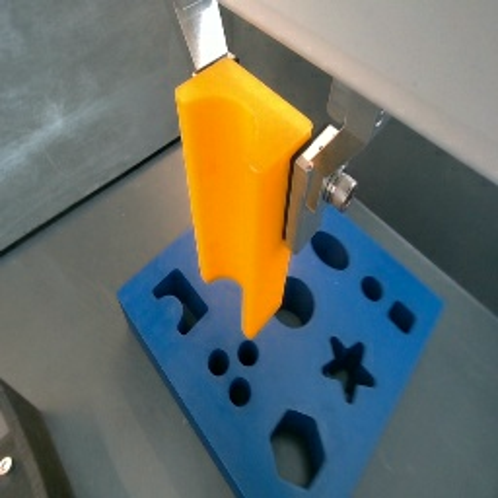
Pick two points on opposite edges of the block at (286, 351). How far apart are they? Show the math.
Actual size ≈ 24.0 cm
Endpoints: (187, 415), (409, 274)
Apparent size = √((409 − 187)² + (415 − 274)²) = 263 px
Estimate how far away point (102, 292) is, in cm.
34.4
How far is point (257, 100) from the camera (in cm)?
11.2
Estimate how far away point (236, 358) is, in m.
0.26
